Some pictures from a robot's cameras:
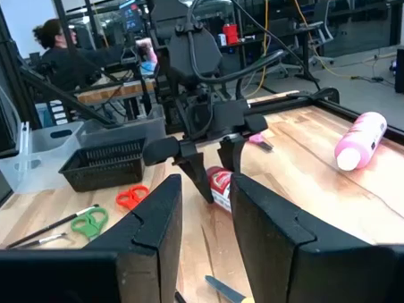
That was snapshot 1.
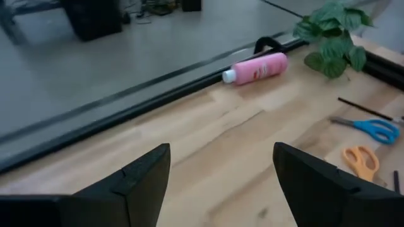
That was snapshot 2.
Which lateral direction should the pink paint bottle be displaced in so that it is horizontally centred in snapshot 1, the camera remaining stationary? Left.
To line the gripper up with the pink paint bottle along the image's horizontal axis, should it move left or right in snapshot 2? Right.
